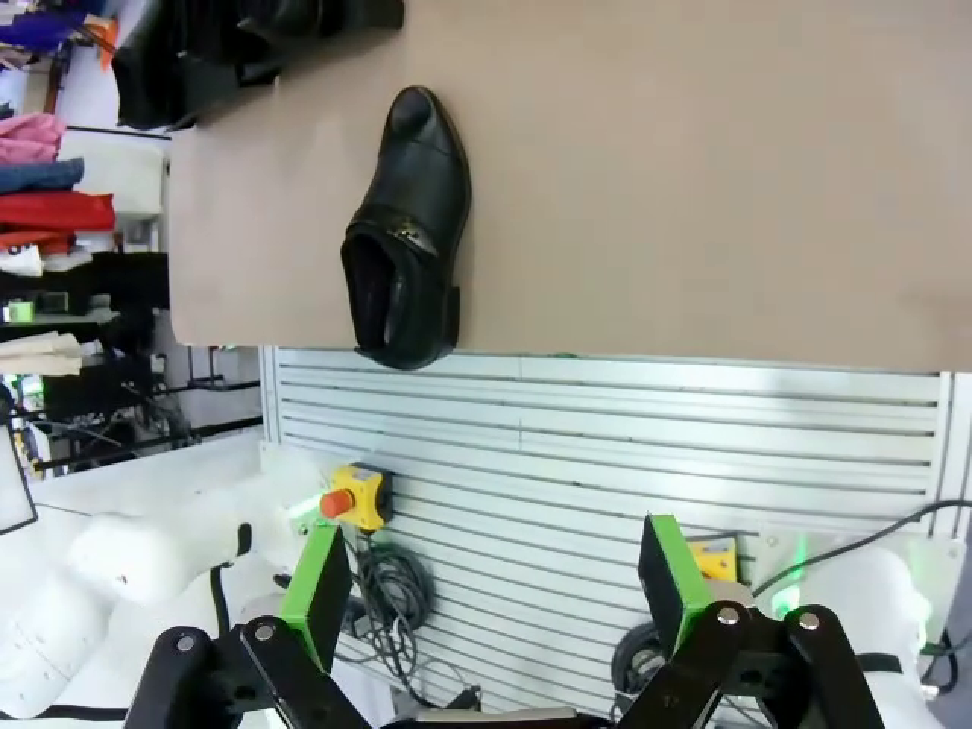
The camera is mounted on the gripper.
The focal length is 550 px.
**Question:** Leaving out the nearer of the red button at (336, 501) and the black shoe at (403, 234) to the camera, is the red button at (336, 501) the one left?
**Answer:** yes

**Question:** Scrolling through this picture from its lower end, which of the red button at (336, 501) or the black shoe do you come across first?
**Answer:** the red button

